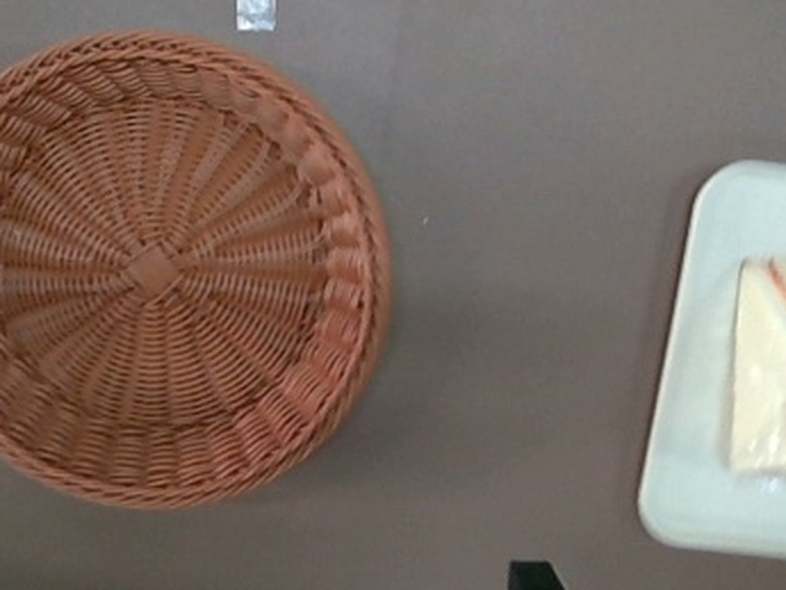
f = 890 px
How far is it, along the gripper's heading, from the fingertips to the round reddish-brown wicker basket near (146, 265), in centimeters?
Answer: 41.3
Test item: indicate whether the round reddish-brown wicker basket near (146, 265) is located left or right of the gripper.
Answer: left
